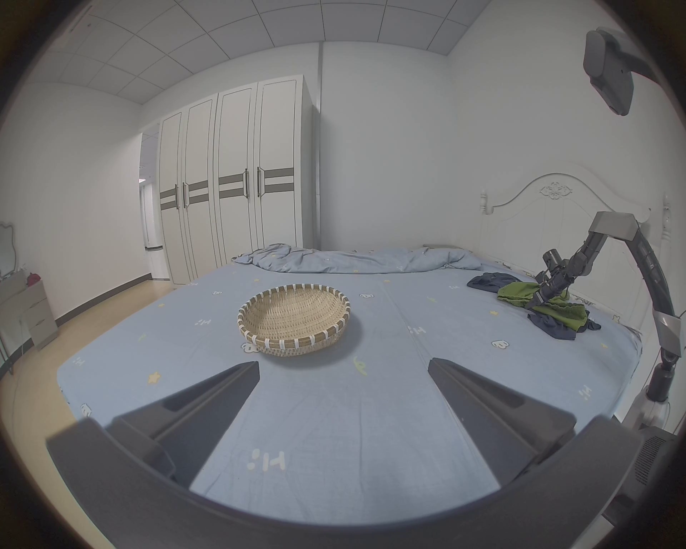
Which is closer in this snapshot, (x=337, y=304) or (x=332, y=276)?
(x=337, y=304)

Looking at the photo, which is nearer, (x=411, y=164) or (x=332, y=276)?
(x=332, y=276)

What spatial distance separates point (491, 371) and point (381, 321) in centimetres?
30.2

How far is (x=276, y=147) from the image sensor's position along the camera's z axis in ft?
4.009

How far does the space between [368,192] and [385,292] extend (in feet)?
4.704

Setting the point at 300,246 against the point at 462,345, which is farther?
the point at 300,246

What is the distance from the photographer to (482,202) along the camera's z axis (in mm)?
1294

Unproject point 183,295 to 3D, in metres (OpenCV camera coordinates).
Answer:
(-0.708, 0.092, 0.649)

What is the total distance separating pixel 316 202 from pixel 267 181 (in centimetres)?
61.1

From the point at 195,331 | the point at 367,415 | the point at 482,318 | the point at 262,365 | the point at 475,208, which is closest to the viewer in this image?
the point at 367,415

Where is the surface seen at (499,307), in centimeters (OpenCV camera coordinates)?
(57.3, 12.4, 55.2)

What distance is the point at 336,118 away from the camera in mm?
1564

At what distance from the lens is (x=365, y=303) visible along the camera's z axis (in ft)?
2.026

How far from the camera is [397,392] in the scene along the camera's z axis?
283 mm

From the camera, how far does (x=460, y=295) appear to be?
66.6 cm

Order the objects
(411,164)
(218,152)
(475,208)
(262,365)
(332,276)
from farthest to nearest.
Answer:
1. (411,164)
2. (475,208)
3. (218,152)
4. (332,276)
5. (262,365)

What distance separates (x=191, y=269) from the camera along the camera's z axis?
153.3 centimetres

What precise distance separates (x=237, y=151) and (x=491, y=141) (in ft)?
6.970

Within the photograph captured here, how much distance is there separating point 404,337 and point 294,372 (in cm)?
27.2

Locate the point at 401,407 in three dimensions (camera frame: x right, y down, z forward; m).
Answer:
(0.092, 0.217, 0.253)

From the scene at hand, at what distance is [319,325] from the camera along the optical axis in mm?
485

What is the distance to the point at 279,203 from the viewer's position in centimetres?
136.4

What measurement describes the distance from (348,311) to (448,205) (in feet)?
6.563
